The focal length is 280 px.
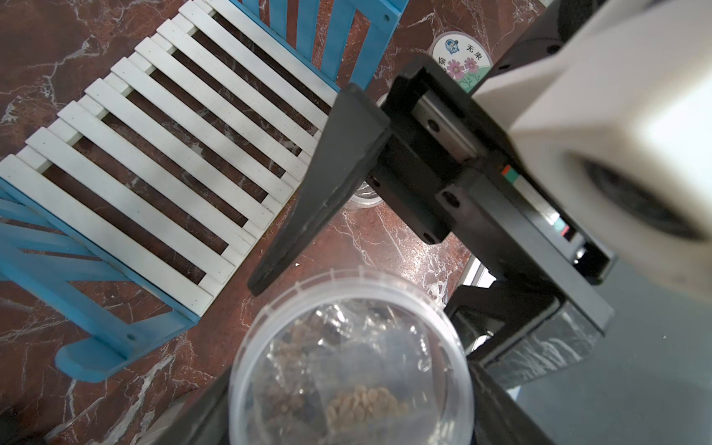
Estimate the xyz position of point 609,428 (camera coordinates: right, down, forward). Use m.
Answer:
(0.338, 0.257, 0.381)

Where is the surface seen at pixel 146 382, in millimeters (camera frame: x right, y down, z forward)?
(-194, 138, 258)

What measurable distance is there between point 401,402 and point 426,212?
0.278ft

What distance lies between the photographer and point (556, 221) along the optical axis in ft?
0.328

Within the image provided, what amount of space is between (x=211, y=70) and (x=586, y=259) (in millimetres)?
355

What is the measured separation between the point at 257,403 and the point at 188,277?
24.8 centimetres

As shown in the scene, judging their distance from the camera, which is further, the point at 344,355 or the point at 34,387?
the point at 34,387

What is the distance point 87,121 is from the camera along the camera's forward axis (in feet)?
0.856

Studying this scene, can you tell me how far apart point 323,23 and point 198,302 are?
1.153 ft

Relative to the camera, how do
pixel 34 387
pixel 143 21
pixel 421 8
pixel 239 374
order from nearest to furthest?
1. pixel 239 374
2. pixel 34 387
3. pixel 143 21
4. pixel 421 8

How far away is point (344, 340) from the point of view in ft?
0.271

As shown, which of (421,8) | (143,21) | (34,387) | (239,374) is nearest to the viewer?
(239,374)

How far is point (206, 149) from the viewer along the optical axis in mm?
295

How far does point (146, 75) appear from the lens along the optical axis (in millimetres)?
282

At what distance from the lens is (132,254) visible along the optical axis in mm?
255

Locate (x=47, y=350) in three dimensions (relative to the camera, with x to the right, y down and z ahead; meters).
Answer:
(-0.270, 0.105, 0.243)

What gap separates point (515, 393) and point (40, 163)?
1.810 ft

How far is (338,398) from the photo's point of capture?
3.22 inches

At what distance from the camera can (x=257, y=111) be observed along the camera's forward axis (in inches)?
12.16

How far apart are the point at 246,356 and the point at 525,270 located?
9.9 centimetres

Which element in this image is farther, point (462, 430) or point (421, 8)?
point (421, 8)

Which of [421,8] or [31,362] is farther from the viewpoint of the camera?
[421,8]

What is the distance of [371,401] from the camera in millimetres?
83
